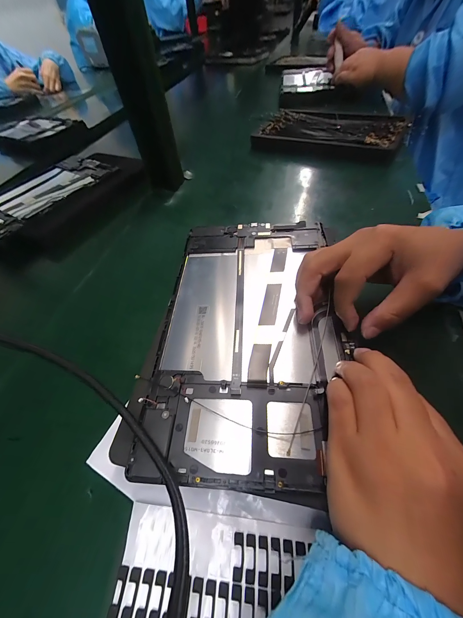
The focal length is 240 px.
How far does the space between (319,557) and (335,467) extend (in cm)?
3.6

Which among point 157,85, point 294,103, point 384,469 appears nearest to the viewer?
point 384,469

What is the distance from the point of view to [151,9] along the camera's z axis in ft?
5.443

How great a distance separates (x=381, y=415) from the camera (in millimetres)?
112

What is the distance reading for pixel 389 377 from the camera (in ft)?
0.407

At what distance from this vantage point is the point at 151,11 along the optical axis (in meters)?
1.667

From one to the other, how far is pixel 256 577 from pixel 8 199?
566 mm

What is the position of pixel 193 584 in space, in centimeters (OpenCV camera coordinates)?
(-2.0, 14.8, 12.9)

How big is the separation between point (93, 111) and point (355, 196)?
1353mm

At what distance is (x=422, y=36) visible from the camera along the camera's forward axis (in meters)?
0.528

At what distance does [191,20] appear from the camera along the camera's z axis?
154.2 centimetres

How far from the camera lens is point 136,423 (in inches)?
6.00

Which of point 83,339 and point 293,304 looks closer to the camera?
point 293,304

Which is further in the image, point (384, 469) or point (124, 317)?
point (124, 317)

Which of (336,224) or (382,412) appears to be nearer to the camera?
(382,412)

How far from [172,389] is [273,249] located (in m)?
0.164

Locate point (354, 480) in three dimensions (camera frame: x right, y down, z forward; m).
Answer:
(0.056, 0.078, 0.109)

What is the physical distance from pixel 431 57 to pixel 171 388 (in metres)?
0.689

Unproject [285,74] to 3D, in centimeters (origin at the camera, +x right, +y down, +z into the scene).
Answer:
(16.4, -70.4, 71.9)

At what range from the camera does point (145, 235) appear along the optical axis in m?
0.334

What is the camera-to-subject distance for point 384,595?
0.291ft

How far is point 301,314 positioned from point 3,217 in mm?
456

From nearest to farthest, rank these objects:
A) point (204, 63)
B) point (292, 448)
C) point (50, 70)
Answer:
point (292, 448) < point (50, 70) < point (204, 63)
